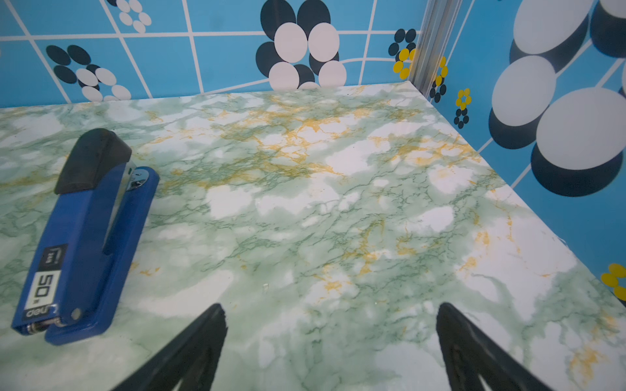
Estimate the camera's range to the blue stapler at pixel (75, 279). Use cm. roughly 13.5 cm
